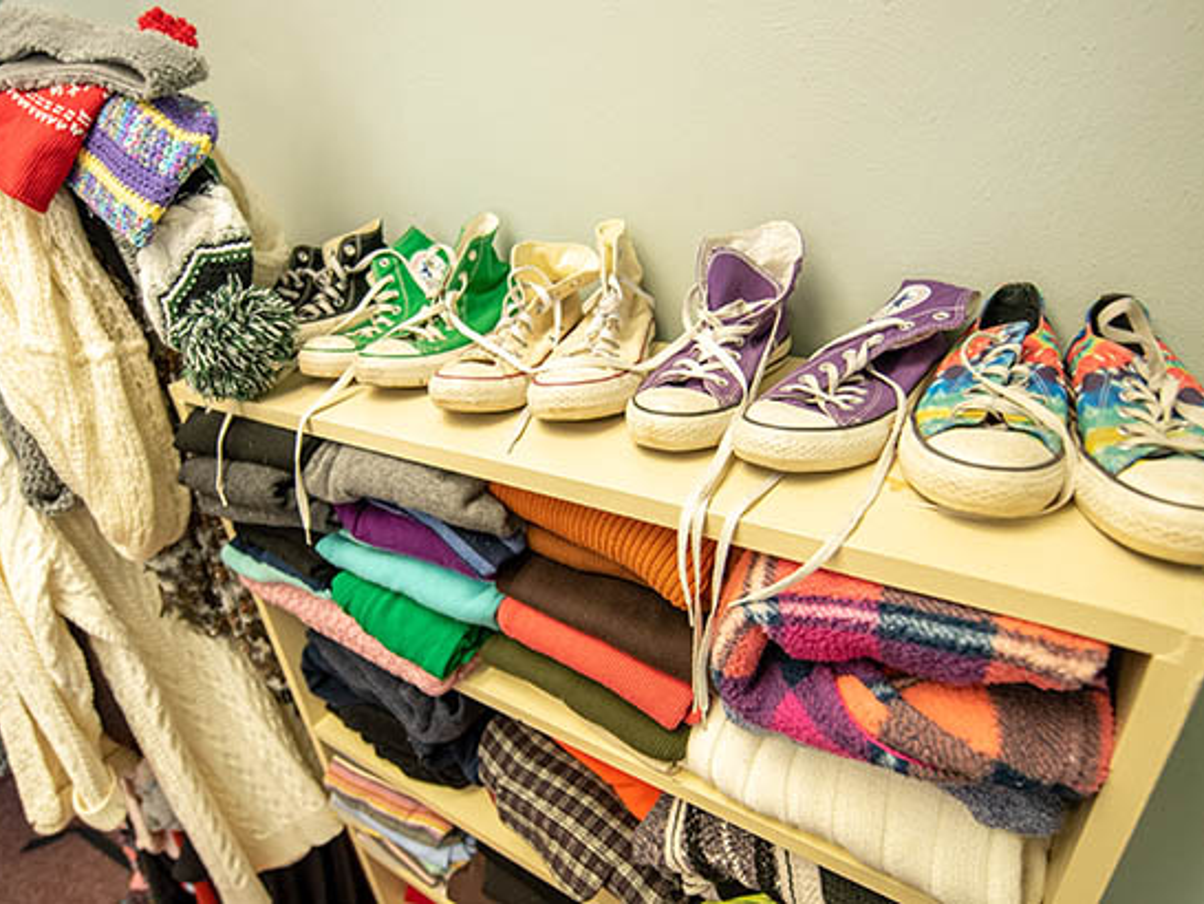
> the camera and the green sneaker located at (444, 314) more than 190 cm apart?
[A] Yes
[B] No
[B] No
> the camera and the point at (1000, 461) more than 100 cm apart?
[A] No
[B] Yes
[A] No
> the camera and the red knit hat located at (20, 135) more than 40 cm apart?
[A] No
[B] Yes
[B] Yes
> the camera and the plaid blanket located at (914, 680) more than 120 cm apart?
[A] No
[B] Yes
[A] No
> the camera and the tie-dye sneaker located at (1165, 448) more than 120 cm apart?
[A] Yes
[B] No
[B] No
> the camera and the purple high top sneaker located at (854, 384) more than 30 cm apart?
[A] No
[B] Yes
[B] Yes
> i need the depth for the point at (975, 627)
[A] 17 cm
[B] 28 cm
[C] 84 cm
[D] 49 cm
[D] 49 cm
